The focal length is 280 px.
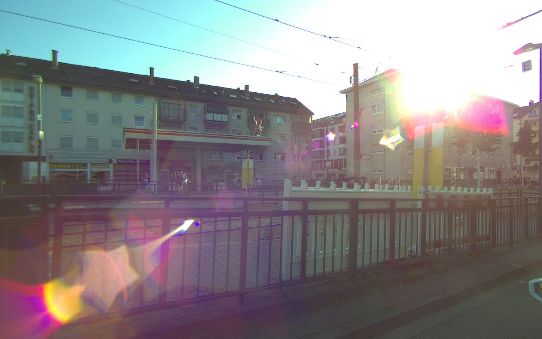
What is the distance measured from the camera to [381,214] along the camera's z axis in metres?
3.63

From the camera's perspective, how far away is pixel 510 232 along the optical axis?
6562 mm

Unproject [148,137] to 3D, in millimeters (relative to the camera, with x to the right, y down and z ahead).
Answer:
(-11002, -2898, 24558)

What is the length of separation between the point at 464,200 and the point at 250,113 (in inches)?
1554

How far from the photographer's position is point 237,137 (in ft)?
86.5

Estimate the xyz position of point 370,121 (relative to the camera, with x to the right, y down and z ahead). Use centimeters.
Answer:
(1419, -694, 4045)

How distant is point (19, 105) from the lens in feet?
96.4

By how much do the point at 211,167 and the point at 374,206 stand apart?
1448 inches

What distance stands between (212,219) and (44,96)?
32.9 meters

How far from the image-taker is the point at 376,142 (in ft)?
130

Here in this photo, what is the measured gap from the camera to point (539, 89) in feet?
22.2

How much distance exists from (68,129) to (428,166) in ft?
122

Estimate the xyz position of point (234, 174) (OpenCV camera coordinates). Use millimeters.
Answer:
(-5674, 368, 41066)

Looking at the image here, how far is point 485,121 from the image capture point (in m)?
25.4

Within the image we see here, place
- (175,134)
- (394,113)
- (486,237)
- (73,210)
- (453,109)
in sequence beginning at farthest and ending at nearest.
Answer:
(453,109) > (394,113) > (175,134) > (73,210) > (486,237)

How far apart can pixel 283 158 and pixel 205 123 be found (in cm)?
1385

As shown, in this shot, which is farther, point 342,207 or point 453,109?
point 453,109

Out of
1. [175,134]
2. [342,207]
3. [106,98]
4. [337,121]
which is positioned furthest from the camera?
[337,121]

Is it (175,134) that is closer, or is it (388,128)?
(175,134)

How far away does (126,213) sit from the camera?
9614mm

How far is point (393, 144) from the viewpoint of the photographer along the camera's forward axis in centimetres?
3697

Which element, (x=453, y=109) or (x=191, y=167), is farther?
(x=453, y=109)

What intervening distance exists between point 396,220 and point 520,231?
408cm
